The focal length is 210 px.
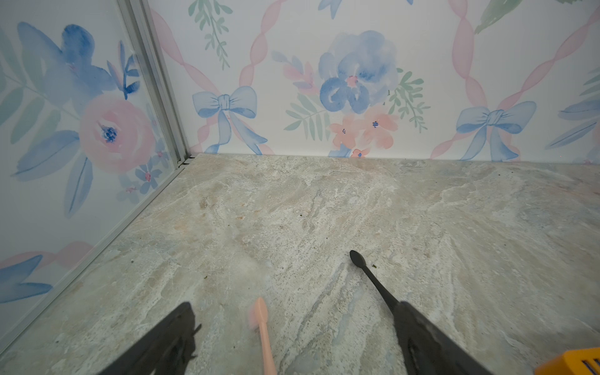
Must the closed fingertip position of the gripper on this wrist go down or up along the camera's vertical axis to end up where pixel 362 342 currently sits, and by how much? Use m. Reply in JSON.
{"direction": "down", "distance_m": 0.073}

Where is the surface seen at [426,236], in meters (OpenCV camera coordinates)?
(0.175, 0.057, 0.281)

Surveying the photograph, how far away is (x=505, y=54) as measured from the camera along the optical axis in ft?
1.263

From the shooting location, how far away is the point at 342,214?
12.50 inches

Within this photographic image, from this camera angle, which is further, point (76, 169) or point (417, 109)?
point (417, 109)

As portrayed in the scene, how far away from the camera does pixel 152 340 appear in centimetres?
7.0

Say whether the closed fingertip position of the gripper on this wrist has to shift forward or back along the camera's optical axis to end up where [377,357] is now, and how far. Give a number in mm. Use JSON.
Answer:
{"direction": "forward", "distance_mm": 79}

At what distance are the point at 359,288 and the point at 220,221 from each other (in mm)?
205

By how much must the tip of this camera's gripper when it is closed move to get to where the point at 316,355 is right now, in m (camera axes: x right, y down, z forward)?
(0.017, 0.079, 0.081)

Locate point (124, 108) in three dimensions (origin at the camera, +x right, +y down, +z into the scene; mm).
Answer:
(-307, -138, 376)

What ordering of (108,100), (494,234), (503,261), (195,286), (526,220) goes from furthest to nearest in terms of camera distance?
(108,100)
(526,220)
(494,234)
(503,261)
(195,286)

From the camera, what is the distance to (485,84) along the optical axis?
411 mm

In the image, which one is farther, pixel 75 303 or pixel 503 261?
pixel 503 261

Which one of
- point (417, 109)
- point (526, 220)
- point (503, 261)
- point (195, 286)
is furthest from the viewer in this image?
point (417, 109)

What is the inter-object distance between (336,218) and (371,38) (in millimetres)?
319

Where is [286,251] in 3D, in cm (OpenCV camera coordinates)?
(-1.2, 7.1, 26.3)

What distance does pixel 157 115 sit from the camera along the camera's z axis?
44.3cm

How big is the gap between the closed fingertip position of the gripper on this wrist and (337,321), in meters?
0.127

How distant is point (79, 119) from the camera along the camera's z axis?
0.991ft

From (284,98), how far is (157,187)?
1.066ft

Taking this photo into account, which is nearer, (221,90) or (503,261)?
(503,261)

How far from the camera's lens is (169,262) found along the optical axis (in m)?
0.252

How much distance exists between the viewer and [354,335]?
18.8cm

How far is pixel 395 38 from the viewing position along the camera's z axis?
1.253 ft

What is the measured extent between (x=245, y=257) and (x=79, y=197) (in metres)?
0.266

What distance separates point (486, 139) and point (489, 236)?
29.4 centimetres

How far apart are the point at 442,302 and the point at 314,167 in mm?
282
